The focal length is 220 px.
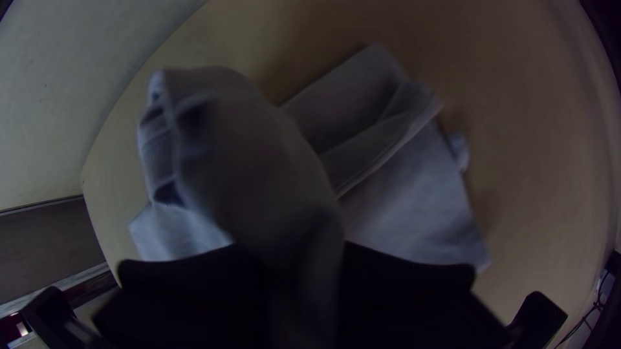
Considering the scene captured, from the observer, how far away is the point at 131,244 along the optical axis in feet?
0.880

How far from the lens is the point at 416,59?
0.145 meters

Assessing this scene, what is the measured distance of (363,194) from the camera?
0.144m

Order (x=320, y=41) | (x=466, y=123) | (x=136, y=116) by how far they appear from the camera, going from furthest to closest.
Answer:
(x=136, y=116) → (x=320, y=41) → (x=466, y=123)

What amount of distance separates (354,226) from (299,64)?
0.137 metres

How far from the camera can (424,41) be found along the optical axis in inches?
5.52

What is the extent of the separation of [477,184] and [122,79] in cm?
44.6

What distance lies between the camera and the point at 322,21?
0.163 m

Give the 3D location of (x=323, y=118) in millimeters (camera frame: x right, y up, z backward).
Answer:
(21, 45, -166)

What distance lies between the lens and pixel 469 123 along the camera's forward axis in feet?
0.448

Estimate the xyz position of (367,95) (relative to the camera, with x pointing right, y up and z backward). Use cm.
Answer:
(5.4, 6.2, -15.6)

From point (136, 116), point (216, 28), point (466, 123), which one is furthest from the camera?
point (136, 116)

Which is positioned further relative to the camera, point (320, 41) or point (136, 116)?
point (136, 116)

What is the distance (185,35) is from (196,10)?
0.133ft

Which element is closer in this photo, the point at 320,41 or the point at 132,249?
the point at 320,41

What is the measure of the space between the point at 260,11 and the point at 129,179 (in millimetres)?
273

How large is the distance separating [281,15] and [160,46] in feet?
0.562

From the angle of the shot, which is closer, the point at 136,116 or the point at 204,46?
the point at 204,46

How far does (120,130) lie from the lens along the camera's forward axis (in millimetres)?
250

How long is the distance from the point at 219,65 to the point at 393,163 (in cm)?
18.3

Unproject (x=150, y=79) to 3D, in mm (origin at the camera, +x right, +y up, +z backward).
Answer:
(-189, 126, -224)

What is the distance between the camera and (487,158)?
0.134 m

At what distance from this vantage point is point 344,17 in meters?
0.157
